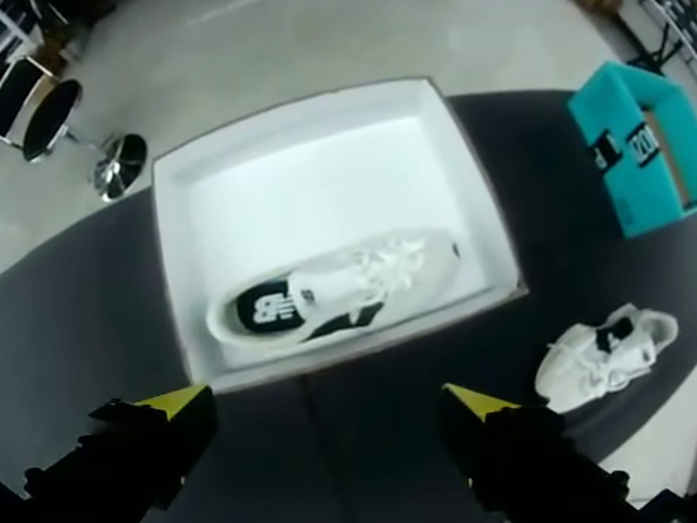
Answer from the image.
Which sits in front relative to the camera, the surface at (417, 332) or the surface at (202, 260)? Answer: surface at (417, 332)
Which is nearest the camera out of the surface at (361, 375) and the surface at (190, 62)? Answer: surface at (361, 375)
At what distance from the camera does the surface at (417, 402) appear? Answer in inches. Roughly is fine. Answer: 15
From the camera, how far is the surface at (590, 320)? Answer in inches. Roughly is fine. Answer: 16
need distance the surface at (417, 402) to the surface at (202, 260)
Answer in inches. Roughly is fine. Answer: 14
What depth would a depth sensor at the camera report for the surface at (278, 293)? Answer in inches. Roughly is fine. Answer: 14
